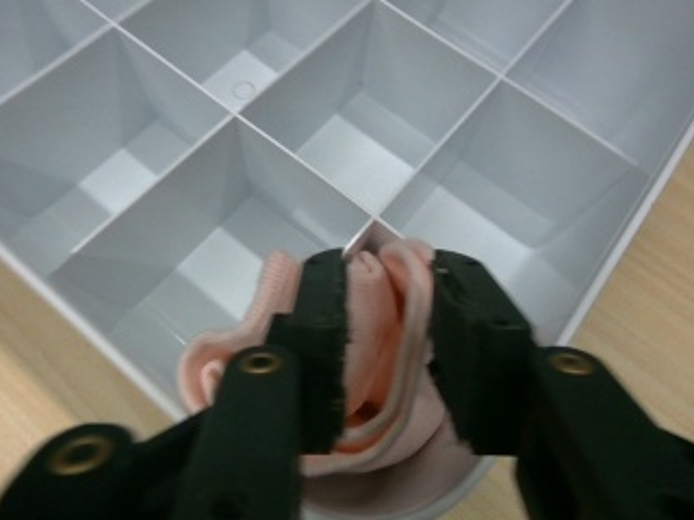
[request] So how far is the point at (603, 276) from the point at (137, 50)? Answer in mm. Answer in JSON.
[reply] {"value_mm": 175}
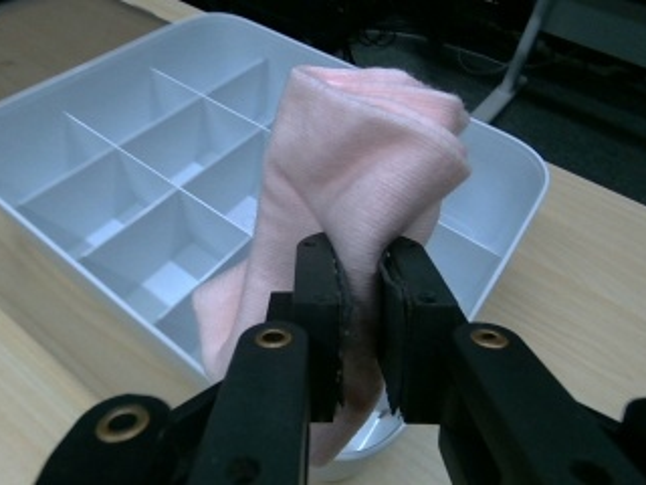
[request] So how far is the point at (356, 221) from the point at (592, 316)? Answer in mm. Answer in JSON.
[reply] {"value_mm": 286}
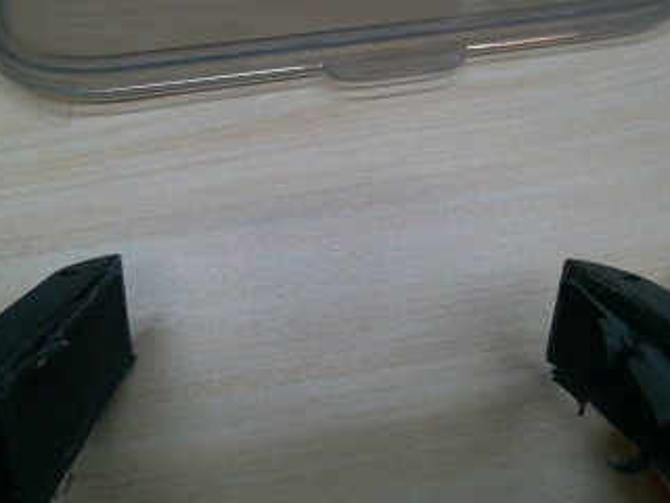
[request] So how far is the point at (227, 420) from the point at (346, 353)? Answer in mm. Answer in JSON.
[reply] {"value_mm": 29}
